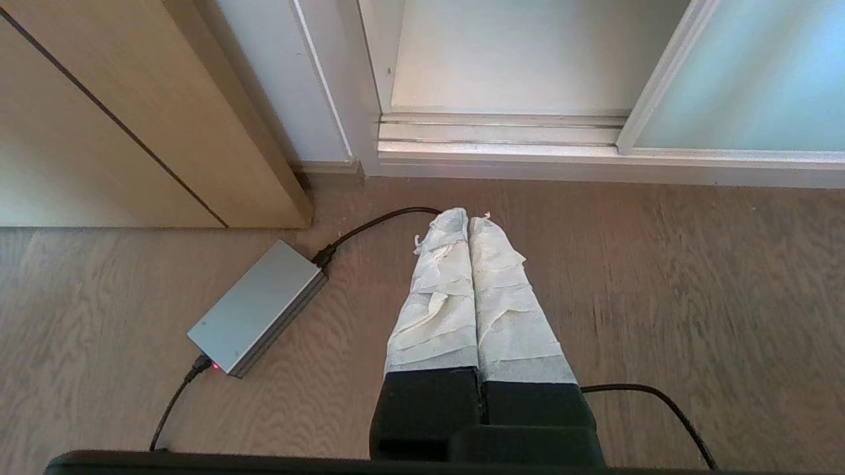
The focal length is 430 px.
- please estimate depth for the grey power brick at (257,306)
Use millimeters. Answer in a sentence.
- The depth of the grey power brick at (257,306) is 690 mm.
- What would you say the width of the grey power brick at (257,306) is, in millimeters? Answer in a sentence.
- The estimated width of the grey power brick at (257,306) is 109 mm.
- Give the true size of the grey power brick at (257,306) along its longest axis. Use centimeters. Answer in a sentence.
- The estimated length of the grey power brick at (257,306) is 21.1 cm.
